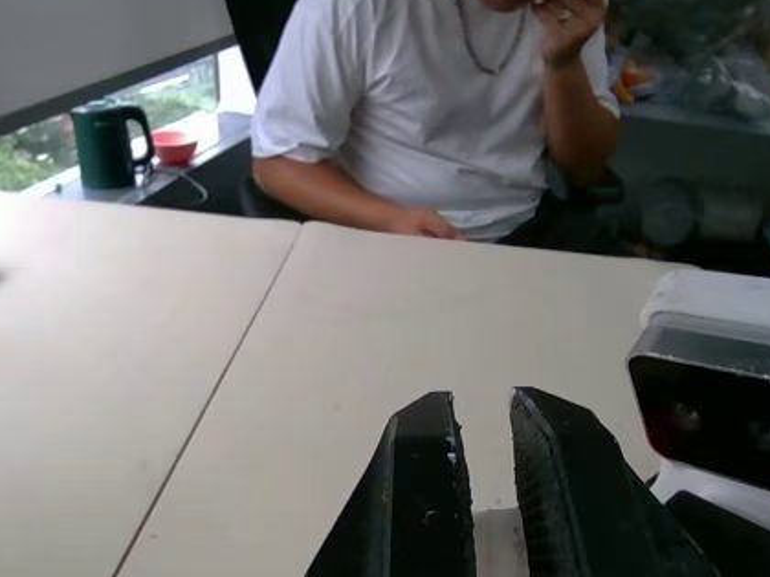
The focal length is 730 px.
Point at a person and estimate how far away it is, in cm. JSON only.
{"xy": [440, 85], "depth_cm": 95.2}
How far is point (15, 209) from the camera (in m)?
0.679
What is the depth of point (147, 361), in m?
0.488
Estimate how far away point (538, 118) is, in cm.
103.8
